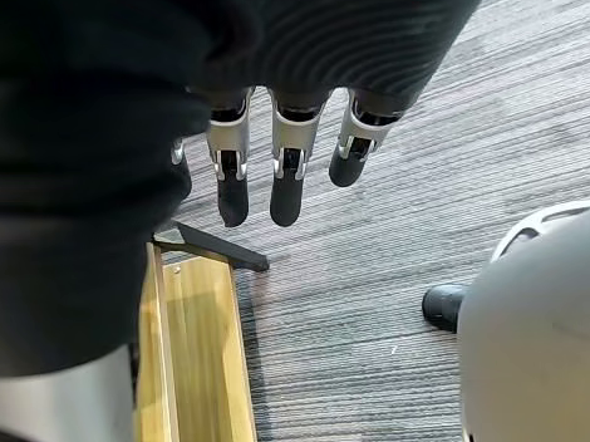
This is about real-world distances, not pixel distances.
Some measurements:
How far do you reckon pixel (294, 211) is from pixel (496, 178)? 47.0 cm
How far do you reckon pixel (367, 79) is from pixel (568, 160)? 56.7 cm
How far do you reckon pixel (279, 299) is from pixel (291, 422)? 18.6 cm
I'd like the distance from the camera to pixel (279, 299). 61.3 cm
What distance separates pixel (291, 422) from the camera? 56.7 cm
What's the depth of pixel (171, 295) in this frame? 55.9 cm
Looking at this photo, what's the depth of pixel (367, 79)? 8.0 cm
